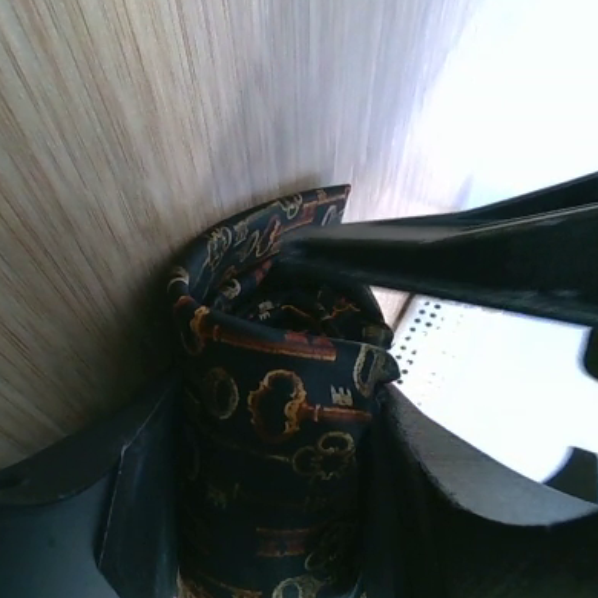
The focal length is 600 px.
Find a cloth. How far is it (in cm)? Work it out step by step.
Location: (285, 359)
Edges: (184, 422), (376, 416)
Apparent span = √((376 − 184)² + (422 − 416)²) = 192 px
Real span ≈ 3.5 cm
Distance = focal length × real span / apparent span = 600 × 3.5 / 192 = 10.9 cm
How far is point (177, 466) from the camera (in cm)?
11.4
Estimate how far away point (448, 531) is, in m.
0.065
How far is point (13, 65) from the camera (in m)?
0.068
